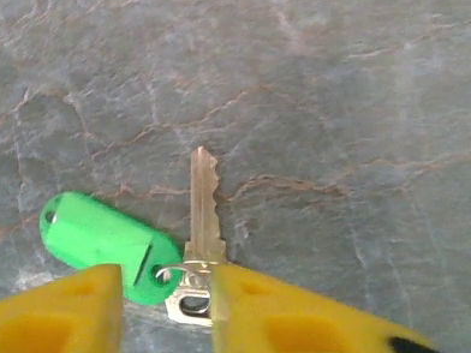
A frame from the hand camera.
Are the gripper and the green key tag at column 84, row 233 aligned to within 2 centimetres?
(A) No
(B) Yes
(A) No
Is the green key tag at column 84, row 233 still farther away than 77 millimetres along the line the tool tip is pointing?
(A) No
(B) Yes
(A) No
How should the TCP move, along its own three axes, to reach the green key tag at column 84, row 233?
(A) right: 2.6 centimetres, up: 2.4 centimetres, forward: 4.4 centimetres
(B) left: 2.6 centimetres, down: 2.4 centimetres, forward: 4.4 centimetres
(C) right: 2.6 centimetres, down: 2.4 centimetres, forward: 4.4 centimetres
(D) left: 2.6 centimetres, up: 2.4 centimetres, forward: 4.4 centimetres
(B) left: 2.6 centimetres, down: 2.4 centimetres, forward: 4.4 centimetres
